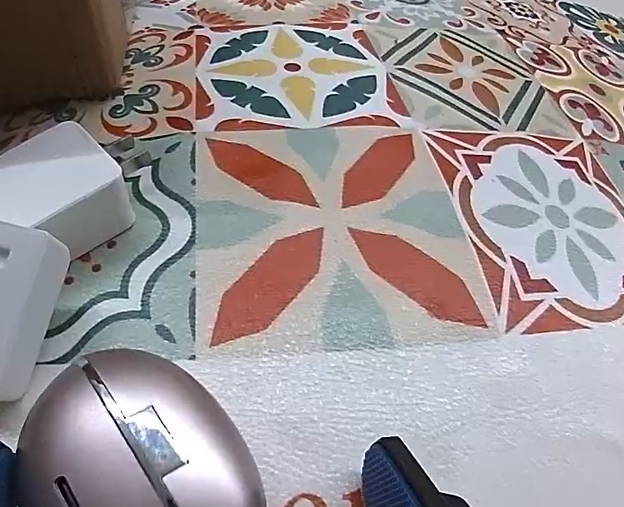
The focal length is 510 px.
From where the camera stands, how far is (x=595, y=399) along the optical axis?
0.137 meters

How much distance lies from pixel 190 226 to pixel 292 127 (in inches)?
2.53

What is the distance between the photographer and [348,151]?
0.194 m

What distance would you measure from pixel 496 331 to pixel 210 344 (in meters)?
0.085

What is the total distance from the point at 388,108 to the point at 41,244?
0.153m

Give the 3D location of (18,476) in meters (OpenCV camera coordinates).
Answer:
(-0.059, 0.047, 0.087)

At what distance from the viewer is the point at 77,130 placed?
16.0 centimetres

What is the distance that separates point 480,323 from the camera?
15.0cm

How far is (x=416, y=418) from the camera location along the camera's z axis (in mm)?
129

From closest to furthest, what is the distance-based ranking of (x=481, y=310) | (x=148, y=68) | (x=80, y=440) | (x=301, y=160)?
(x=80, y=440)
(x=481, y=310)
(x=301, y=160)
(x=148, y=68)

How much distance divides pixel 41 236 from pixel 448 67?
211 mm

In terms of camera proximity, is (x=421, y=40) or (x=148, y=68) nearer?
(x=148, y=68)

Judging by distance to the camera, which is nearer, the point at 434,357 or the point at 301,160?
the point at 434,357

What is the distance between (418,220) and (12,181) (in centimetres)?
13.4

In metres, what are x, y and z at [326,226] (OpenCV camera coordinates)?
(0.005, -0.009, 0.168)

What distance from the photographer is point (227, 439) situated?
3.80 inches

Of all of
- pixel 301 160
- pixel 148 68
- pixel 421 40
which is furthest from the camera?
pixel 421 40

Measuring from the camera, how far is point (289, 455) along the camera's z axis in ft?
0.394

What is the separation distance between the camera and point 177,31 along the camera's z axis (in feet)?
0.835

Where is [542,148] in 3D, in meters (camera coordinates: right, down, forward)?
(0.105, -0.048, 0.210)

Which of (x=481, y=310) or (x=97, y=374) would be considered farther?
(x=481, y=310)

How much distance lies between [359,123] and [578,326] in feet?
0.374

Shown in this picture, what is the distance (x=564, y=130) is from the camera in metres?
0.224
